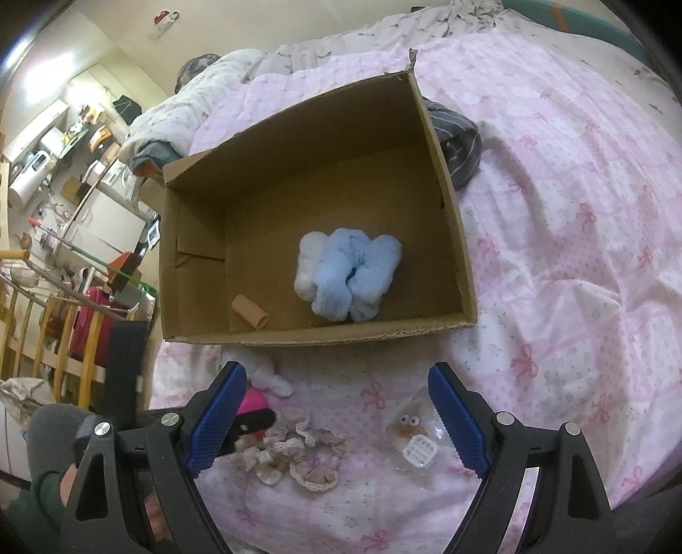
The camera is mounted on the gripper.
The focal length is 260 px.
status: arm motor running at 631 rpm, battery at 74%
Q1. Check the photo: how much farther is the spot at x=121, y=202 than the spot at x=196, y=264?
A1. The front-to-back separation from the spot at x=196, y=264 back to the spot at x=121, y=202 is 1616 mm.

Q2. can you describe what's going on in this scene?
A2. a gripper is reaching over a bed covered in a pink and white patterned sheet, with an open container holding a few soft items. some ruffled fabric and a small clear plastic packet lie on the sheet nearby. a cluttered room with a wooden railing shows on the left.

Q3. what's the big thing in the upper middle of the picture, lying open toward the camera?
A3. a cardboard box

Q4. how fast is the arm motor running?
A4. 631 rpm

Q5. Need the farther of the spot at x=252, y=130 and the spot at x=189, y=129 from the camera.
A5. Of the two, the spot at x=252, y=130 and the spot at x=189, y=129, the farther is the spot at x=189, y=129.

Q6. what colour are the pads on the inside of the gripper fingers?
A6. the pads are dark blue.

